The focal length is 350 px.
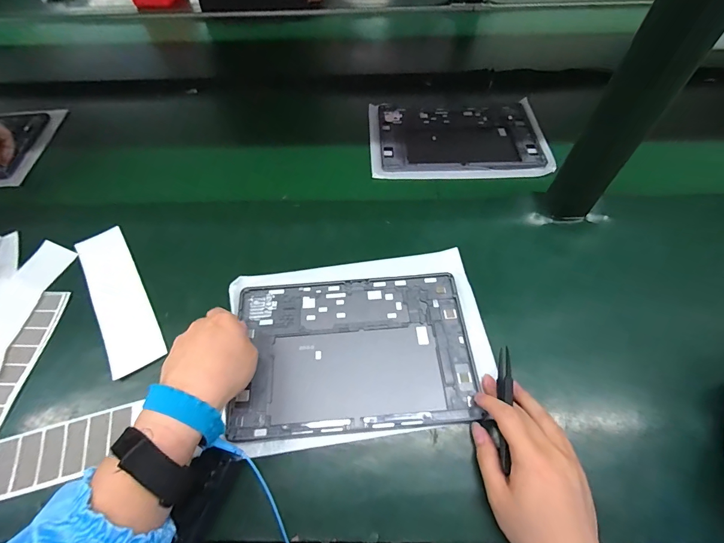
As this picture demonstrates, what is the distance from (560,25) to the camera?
0.826 m

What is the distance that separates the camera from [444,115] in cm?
62.3

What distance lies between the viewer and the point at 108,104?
0.699 meters

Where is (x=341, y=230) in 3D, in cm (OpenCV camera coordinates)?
(-2.9, -5.7, 48.7)

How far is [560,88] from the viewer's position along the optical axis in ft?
2.106

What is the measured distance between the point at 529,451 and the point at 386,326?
178 millimetres

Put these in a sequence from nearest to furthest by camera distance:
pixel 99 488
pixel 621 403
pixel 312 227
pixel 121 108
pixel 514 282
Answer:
pixel 99 488 → pixel 621 403 → pixel 514 282 → pixel 312 227 → pixel 121 108

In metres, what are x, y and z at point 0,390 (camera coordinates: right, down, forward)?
(-0.383, 0.126, 0.371)

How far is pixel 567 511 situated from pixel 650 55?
1.300ft

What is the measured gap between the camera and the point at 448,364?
1.231 ft

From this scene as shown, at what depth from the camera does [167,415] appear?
0.865ft

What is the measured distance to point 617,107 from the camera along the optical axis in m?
0.361

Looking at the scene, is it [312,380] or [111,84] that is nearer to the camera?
[312,380]

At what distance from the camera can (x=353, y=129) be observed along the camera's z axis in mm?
734

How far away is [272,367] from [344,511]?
0.152 metres

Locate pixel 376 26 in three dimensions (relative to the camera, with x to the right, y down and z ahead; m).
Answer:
(0.038, -0.657, 0.940)

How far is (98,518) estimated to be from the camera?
0.230 meters

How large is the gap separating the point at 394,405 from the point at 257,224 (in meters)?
0.296

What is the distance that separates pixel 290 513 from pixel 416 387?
16.3cm

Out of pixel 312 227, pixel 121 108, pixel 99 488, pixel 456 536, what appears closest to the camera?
pixel 99 488

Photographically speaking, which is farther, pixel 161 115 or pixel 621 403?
pixel 161 115

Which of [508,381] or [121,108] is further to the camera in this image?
[121,108]

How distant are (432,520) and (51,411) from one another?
15.61 inches
